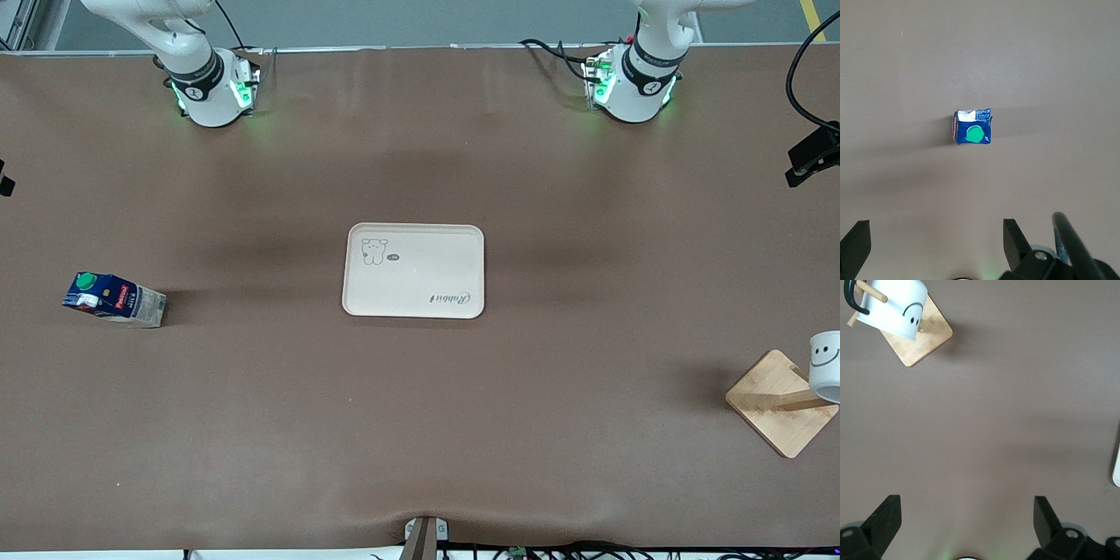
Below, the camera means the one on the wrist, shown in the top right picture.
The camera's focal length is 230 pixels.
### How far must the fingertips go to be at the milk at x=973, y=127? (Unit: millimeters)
Approximately 275 mm.

